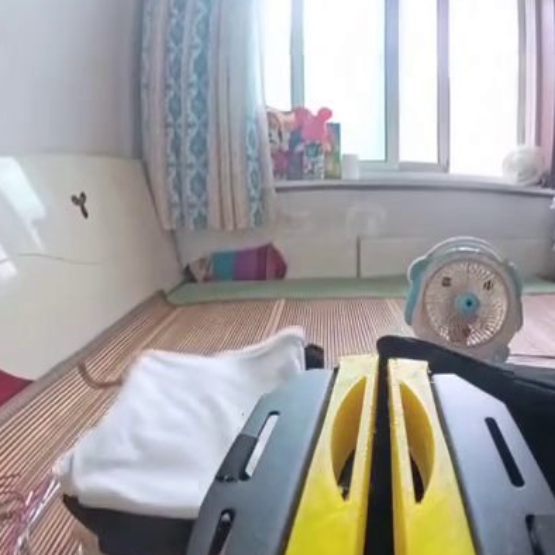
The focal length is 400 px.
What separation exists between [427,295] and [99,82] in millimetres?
1792

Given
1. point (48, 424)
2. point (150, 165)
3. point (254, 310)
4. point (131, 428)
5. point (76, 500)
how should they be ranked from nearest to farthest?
point (76, 500), point (131, 428), point (48, 424), point (254, 310), point (150, 165)

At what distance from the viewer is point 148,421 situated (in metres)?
0.506

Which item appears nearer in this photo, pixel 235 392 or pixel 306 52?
pixel 235 392

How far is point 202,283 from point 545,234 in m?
2.138

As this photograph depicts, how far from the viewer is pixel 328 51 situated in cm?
244.4

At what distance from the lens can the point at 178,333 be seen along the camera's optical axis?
163.2 centimetres

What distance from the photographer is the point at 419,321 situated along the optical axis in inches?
43.43

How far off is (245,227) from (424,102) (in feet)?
4.691

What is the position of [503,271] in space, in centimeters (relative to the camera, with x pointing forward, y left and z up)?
(105.0, -65.6, 4.4)

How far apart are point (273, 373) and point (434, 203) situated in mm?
1932

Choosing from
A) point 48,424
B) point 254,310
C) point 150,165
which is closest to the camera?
point 48,424

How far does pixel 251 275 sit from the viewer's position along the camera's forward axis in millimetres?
2406

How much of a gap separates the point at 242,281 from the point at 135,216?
2.403ft

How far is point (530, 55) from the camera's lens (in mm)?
2249

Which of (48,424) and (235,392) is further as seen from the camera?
(48,424)

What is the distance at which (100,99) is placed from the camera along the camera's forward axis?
180.7cm

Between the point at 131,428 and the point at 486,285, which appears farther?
the point at 486,285

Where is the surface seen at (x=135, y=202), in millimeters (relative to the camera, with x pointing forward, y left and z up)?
(2027, 724, 398)

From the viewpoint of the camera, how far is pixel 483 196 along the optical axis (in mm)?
2183

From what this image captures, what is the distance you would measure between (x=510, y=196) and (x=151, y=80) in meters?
2.185

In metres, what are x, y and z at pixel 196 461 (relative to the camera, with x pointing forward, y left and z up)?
(0.457, 0.109, -0.218)

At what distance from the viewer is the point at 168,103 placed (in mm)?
2193
